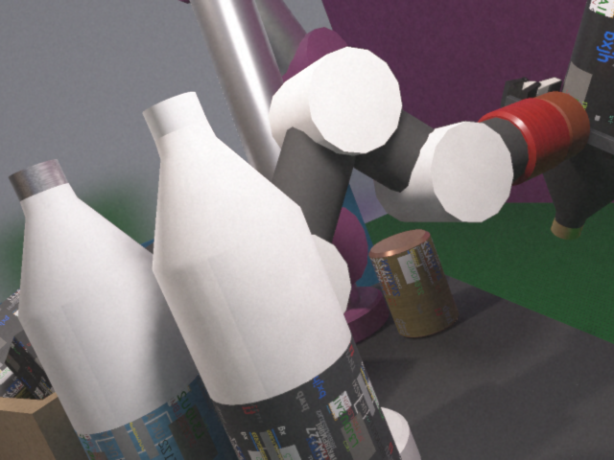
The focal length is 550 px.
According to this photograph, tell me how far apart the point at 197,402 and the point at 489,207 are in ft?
0.819

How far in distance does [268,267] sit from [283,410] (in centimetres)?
7.3

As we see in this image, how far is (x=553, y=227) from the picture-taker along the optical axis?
63.5 centimetres

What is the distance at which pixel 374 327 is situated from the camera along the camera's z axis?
0.699 m

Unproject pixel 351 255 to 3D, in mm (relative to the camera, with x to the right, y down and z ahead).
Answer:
(56, 32, 705)

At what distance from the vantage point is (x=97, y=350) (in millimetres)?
304

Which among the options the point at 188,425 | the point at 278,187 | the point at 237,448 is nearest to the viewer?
the point at 237,448

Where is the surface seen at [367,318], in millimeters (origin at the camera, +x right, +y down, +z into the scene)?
(76, 111, 694)

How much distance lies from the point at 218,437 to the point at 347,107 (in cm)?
23.5

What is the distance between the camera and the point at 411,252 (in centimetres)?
61.5

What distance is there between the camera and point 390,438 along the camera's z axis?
0.319 m

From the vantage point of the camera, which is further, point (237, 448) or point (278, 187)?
point (278, 187)

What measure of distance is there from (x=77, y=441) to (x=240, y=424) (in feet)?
0.486

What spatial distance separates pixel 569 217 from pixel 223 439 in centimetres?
44.6

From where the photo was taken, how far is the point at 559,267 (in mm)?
2685

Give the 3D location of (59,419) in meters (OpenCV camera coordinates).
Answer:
(-0.163, 0.125, 0.358)

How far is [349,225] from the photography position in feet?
2.335

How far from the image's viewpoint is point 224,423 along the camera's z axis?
0.300m

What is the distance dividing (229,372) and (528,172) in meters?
0.311

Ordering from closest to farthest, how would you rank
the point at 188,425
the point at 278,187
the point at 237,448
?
the point at 237,448, the point at 188,425, the point at 278,187

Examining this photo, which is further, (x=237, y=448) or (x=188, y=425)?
(x=188, y=425)

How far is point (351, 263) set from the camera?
0.703m
